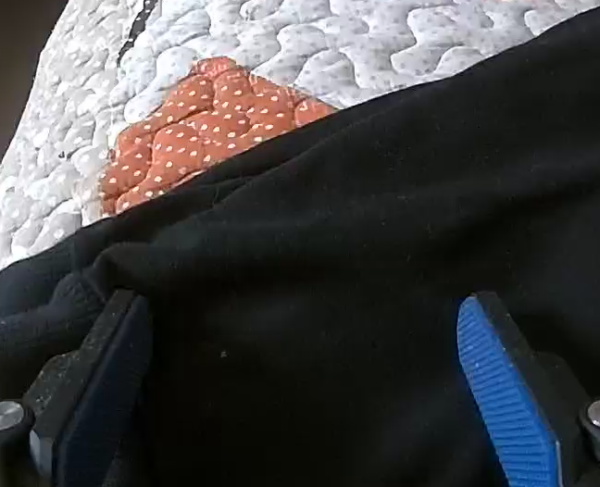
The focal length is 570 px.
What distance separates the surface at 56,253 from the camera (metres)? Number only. 0.133
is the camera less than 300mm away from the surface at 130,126 Yes.
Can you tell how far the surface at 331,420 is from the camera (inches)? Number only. 4.4
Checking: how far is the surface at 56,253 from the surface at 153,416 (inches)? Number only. 1.9
